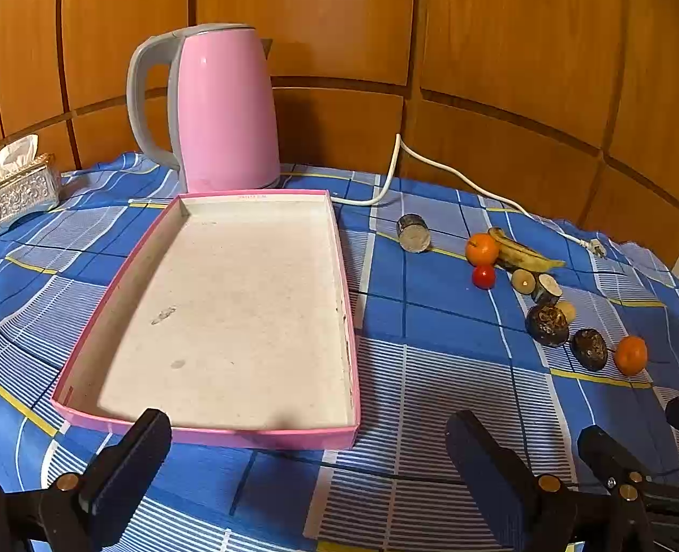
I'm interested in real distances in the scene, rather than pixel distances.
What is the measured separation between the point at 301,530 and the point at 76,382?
6.76 inches

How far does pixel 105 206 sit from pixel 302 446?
0.47 m

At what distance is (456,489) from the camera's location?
151 mm

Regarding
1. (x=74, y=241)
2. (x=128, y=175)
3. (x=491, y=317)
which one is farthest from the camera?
(x=128, y=175)

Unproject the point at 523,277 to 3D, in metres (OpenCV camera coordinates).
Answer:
(0.204, -0.004, 0.324)

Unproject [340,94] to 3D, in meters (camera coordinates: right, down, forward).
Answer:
(0.008, -0.306, 0.494)

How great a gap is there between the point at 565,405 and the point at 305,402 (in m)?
0.21

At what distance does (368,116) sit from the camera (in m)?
0.51

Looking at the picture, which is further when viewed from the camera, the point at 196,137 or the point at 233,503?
the point at 196,137

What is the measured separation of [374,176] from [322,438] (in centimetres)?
45.6

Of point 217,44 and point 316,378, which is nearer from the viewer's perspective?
point 316,378

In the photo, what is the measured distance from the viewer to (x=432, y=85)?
18.24 inches

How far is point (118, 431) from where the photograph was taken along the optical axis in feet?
0.48

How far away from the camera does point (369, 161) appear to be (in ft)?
1.83

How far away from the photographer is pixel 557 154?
48.0cm

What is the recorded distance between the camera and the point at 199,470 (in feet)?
0.48

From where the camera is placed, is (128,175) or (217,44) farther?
(128,175)

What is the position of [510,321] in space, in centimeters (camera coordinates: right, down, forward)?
(16.6, 3.9, 28.7)

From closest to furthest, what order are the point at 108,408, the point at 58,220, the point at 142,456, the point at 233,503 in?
1. the point at 142,456
2. the point at 233,503
3. the point at 108,408
4. the point at 58,220

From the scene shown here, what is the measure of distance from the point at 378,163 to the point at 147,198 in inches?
15.26

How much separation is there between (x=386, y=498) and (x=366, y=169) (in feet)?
1.71

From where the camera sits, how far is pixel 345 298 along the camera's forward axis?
0.788 feet

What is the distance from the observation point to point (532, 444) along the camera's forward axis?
17.8cm
